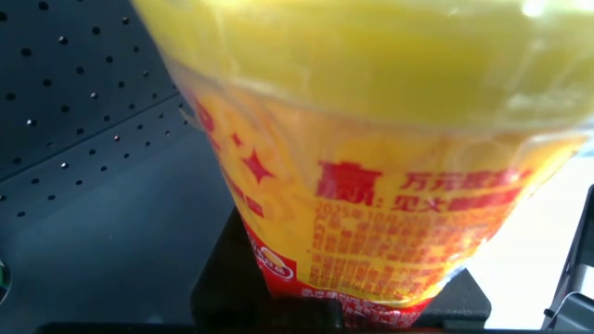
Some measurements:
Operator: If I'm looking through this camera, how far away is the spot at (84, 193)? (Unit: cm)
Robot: roughly 29.2 centimetres
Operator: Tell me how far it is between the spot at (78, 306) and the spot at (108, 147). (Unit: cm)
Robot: roughly 14.3 centimetres
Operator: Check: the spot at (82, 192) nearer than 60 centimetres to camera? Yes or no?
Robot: yes
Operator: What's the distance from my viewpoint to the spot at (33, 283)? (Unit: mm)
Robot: roughly 236 millimetres
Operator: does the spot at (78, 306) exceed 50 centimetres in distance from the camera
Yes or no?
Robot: no
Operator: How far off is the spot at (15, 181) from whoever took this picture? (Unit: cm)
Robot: roughly 24.5 centimetres
